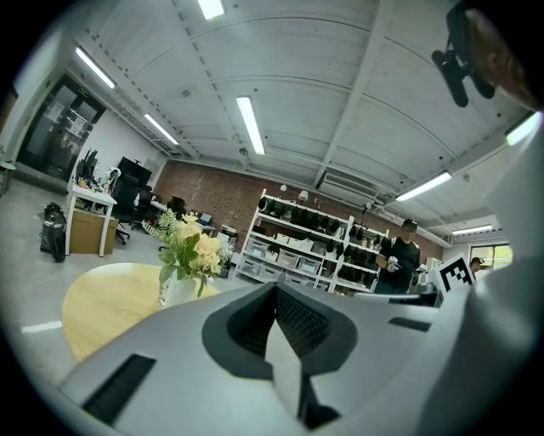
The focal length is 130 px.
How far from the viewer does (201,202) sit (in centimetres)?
358.6

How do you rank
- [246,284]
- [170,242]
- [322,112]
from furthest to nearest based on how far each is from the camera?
1. [246,284]
2. [322,112]
3. [170,242]

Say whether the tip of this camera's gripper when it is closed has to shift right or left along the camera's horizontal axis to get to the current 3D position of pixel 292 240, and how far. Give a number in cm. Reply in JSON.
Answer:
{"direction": "right", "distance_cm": 40.8}

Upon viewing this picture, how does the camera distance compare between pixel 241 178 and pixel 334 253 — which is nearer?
pixel 334 253

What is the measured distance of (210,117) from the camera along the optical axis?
209.9cm

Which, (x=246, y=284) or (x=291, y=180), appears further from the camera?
(x=291, y=180)

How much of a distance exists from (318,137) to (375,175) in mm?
1444

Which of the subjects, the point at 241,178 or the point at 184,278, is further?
the point at 241,178

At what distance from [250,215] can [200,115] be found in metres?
2.651

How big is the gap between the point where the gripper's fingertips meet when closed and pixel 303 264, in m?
2.527

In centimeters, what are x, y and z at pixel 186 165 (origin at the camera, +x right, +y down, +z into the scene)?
(-309.2, -197.8, 392.8)

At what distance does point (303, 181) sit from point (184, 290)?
11.415 feet

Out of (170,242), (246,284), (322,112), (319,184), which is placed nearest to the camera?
(170,242)

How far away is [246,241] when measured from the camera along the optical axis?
2.592 meters

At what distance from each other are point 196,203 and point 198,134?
1980mm

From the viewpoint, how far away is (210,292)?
51.2 cm

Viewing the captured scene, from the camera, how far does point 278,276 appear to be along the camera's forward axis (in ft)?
7.888

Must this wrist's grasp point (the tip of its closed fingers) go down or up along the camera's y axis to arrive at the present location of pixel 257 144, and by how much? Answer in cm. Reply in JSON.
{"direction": "up", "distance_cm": 140.1}

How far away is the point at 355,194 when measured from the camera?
2615 mm

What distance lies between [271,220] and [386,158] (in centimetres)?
249.5

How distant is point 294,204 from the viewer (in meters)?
2.601

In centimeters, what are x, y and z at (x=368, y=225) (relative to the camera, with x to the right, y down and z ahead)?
(257.4, 13.0, 296.7)

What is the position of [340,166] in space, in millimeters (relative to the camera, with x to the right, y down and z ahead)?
(1395, -1104, 2335)

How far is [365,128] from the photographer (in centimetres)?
135.0

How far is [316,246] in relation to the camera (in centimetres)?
250.7

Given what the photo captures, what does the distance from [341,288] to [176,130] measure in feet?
19.360

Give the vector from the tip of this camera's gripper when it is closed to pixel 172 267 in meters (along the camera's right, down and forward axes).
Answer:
(-0.192, 0.034, 0.083)
